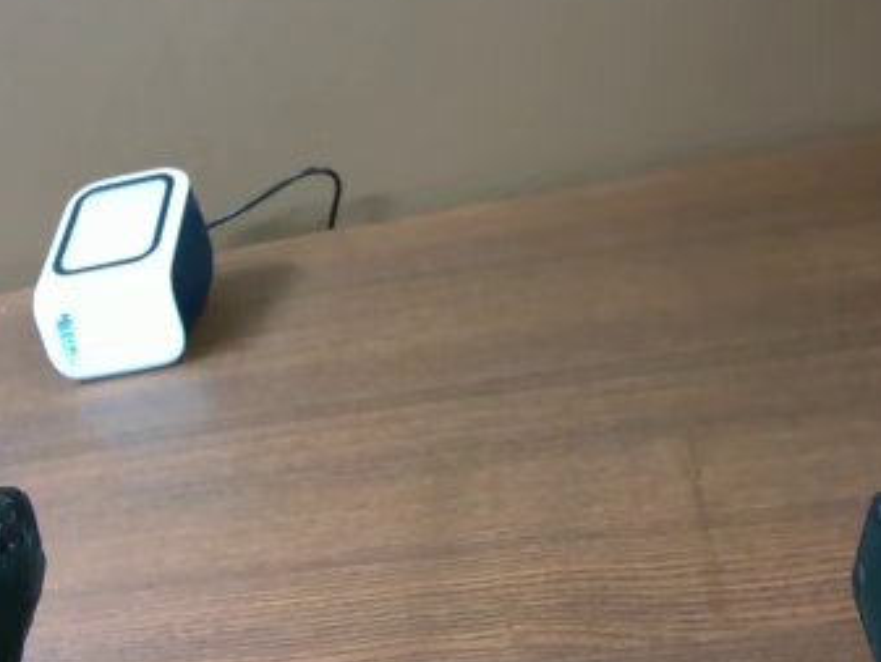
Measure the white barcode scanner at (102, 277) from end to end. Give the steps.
Actual span ≈ 10.7 cm
Opposite edges: (38, 289), (210, 258)
Span in the image = √((210 - 38)² + (289 - 258)²) = 175 px
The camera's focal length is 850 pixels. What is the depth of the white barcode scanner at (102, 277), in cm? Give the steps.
Distance = focal length × actual span / span in the image = 850 × 10.7 / 175 = 52.0 cm
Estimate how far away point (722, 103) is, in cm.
61.9
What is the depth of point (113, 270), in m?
0.510
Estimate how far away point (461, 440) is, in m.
0.399
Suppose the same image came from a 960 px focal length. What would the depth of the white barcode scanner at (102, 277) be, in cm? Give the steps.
Distance = focal length × actual span / span in the image = 960 × 10.7 / 175 = 58.7 cm
